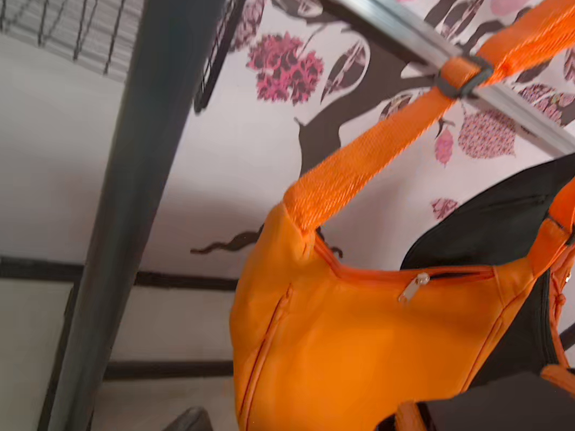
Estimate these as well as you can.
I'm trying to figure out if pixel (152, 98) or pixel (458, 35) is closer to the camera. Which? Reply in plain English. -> Pixel (152, 98), it seems.
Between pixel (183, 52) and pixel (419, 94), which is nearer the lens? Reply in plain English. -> That would be pixel (183, 52).
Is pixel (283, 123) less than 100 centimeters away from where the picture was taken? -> yes
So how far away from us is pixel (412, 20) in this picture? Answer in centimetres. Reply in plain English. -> Around 39.3 centimeters.
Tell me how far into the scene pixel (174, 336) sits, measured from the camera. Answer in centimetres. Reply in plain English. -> I'd say 49.1 centimeters.
